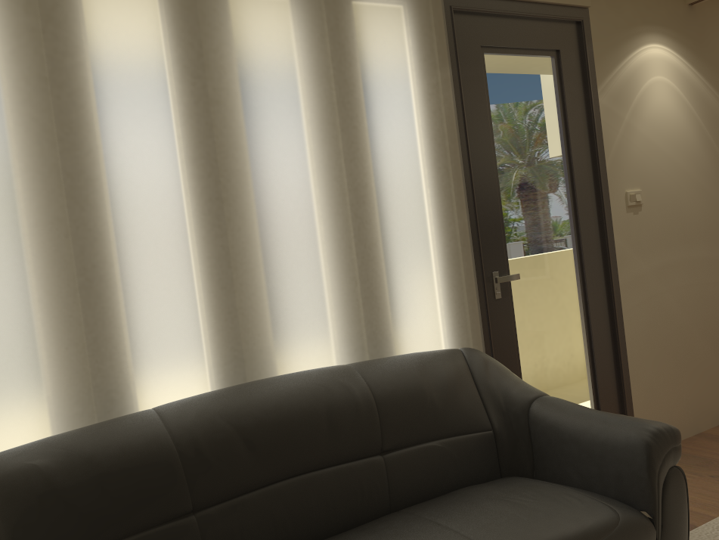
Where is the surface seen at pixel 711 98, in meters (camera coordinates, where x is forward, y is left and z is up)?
(4.17, -2.17, 1.06)

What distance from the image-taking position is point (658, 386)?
382 cm

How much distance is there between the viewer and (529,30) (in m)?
3.43

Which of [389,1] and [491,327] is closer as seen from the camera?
[389,1]

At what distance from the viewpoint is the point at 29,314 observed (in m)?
2.16

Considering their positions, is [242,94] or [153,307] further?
[242,94]

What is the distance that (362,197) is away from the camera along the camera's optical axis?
2830 mm

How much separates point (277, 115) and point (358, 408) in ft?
3.87

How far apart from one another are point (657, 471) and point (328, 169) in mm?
1624

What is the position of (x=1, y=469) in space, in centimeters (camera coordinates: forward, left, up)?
(186, 101, -56)

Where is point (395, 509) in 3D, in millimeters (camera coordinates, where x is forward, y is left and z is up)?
(2330, -126, -832)

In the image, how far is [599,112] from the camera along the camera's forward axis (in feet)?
11.9

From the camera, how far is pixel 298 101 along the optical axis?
2.69 m

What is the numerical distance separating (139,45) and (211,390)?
4.16ft

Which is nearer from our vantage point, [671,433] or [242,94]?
[671,433]

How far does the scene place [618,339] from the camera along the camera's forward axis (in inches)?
144

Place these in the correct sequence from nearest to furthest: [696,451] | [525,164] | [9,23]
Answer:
[9,23]
[525,164]
[696,451]

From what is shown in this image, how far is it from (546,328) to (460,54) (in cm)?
143

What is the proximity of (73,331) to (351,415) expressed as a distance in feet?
3.21

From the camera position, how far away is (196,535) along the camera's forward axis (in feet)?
6.46

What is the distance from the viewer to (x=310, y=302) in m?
2.69

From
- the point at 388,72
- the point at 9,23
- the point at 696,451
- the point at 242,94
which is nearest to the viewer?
the point at 9,23

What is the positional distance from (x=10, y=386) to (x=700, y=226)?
3773mm
